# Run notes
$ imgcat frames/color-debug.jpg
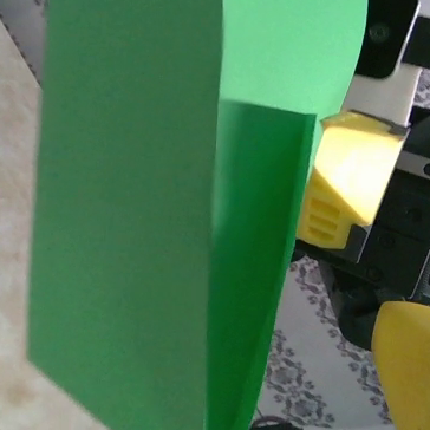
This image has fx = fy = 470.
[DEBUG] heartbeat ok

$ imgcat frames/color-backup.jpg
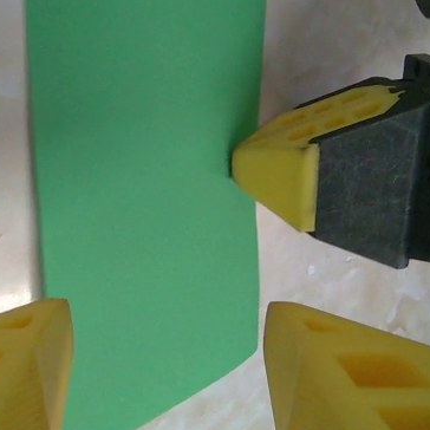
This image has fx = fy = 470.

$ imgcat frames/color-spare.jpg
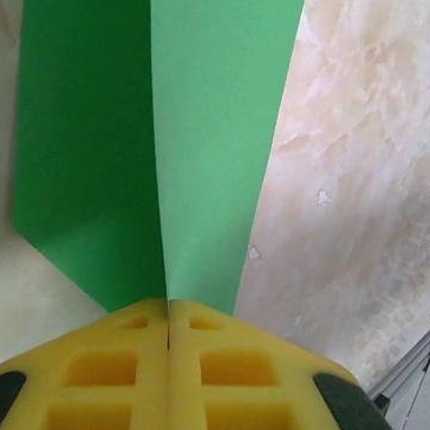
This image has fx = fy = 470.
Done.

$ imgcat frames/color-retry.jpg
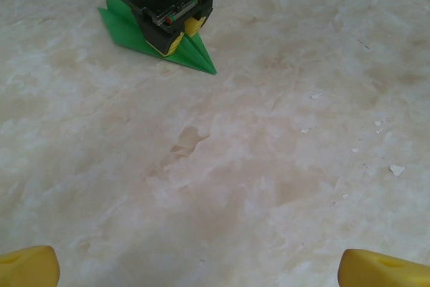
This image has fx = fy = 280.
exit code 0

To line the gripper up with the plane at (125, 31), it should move 10 centimetres left and 6 centimetres up.
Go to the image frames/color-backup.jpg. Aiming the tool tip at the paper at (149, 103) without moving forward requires 1 centimetre left and 2 centimetres up.
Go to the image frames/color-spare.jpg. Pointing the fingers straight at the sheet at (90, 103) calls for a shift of 1 centimetre left and 4 centimetres up.
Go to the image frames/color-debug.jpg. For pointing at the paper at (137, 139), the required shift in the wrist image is up.
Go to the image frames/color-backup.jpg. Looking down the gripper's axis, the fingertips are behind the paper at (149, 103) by 8 centimetres.
